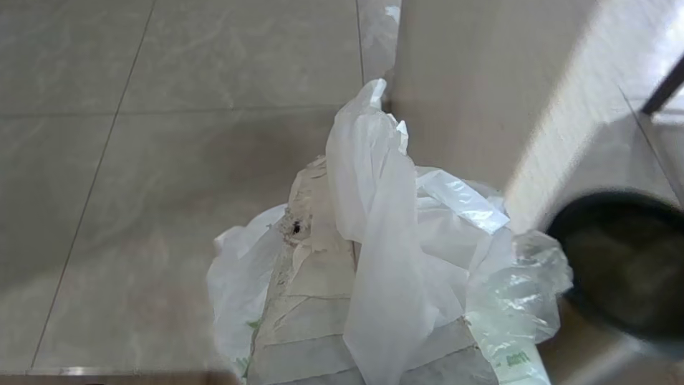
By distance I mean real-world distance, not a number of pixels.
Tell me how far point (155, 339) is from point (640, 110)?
116.0 cm

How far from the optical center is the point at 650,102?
1.084m

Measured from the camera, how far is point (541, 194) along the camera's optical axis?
373mm

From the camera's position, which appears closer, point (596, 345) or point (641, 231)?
point (596, 345)

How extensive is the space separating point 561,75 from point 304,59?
99.9 centimetres

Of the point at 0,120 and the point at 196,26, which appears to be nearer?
the point at 0,120

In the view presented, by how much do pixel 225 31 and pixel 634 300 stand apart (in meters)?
1.143

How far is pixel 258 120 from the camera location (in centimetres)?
108.3

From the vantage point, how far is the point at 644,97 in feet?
3.718

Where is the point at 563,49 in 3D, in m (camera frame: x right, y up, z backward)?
(0.126, 0.081, -0.273)

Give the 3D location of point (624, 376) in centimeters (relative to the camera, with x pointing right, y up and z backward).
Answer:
(32.0, -21.0, -54.4)

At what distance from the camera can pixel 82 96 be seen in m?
1.126

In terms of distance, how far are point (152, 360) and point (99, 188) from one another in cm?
41.7

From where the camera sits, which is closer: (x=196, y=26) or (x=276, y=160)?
(x=276, y=160)

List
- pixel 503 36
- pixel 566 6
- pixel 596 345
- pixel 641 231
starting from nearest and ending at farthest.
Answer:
1. pixel 566 6
2. pixel 503 36
3. pixel 596 345
4. pixel 641 231

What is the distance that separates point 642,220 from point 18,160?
119.8 cm

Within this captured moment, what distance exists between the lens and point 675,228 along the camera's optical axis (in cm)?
58.1

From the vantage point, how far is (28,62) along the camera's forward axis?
120.2 centimetres

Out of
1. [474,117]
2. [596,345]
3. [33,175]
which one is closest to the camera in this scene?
[474,117]

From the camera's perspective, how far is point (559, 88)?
281 mm

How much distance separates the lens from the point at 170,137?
105.0cm

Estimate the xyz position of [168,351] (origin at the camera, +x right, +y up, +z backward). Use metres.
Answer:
(-0.303, -0.277, -0.773)

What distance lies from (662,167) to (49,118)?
141.1 cm
